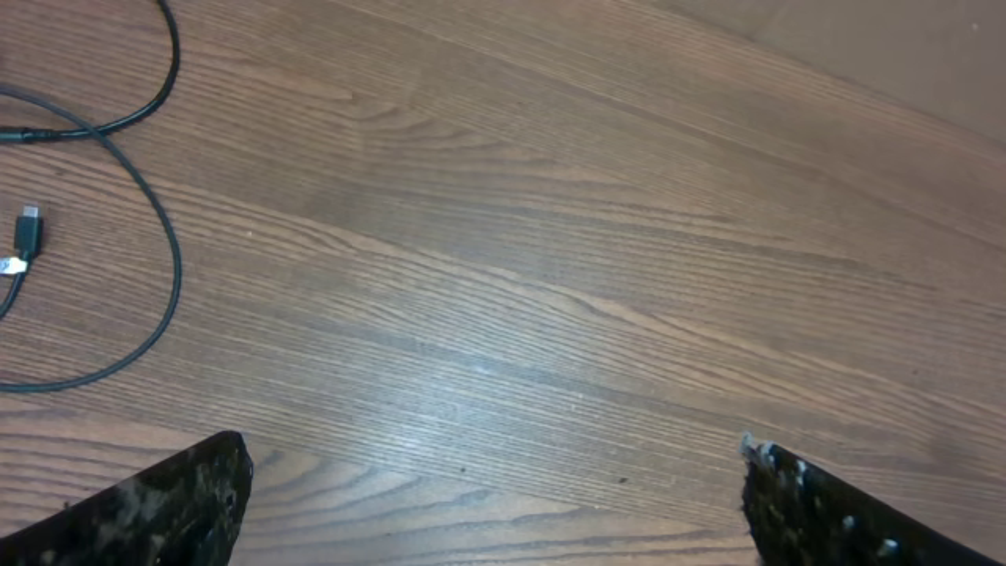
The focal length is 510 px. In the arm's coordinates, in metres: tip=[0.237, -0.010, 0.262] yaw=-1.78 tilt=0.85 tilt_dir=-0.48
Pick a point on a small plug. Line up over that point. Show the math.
Small plug: at (29, 220)
Spot straight below the gripper: (381, 469)
Error right in the picture ~ -0.231 m
Error up in the picture ~ 0.144 m
Picture right, in the arm's axes = (cos(yaw), sin(yaw)) = (cos(-1.78), sin(-1.78)) = (-0.208, -0.978)
Picture up, in the arm's axes = (-sin(yaw), cos(yaw)) = (0.978, -0.208)
Move = error right * picture right + error up * picture up = -0.231 * (-0.208, -0.978) + 0.144 * (0.978, -0.208) = (0.189, 0.196) m
New position = tip + move = (0.237, -0.010) + (0.189, 0.196) = (0.426, 0.186) m
Length of the move = sqrt(0.189**2 + 0.196**2) = 0.272 m
Lined up before moving (within 0.02 m)? 0.272 >= 0.02, so no
